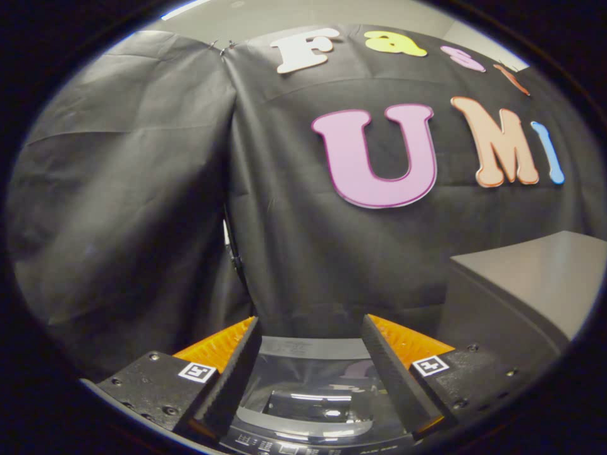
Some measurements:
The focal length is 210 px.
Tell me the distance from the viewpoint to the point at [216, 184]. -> Depth: 17.1 inches.
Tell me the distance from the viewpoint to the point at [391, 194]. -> Depth: 13.3 inches.
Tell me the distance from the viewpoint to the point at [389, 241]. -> Depth: 13.3 inches.
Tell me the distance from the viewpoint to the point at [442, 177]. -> Depth: 12.2 inches.
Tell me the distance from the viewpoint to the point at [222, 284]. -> Depth: 17.6 inches.
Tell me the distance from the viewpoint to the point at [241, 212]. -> Depth: 16.4 inches.
